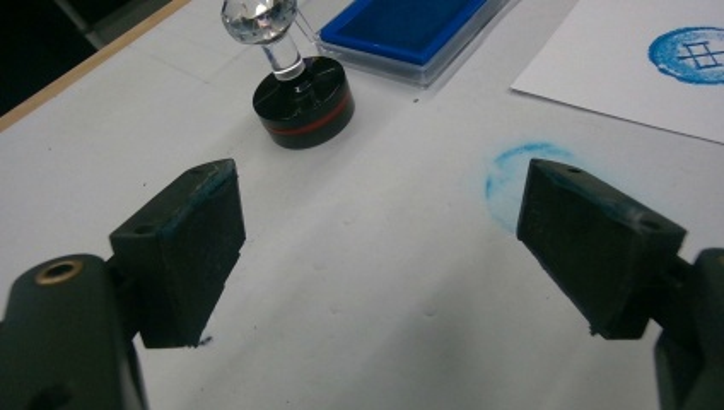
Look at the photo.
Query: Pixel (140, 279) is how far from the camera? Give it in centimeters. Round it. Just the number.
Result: 7
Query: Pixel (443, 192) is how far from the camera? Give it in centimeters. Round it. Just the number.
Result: 16
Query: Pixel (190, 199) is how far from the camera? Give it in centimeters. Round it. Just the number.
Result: 8
